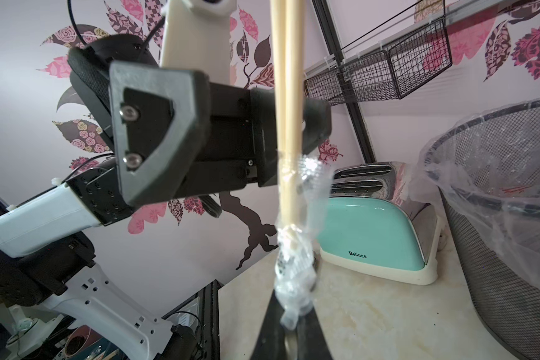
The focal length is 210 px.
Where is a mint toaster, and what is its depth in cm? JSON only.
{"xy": [378, 237], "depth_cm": 42.2}
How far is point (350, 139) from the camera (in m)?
0.84
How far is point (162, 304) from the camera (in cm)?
71.1
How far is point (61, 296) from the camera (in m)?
0.31
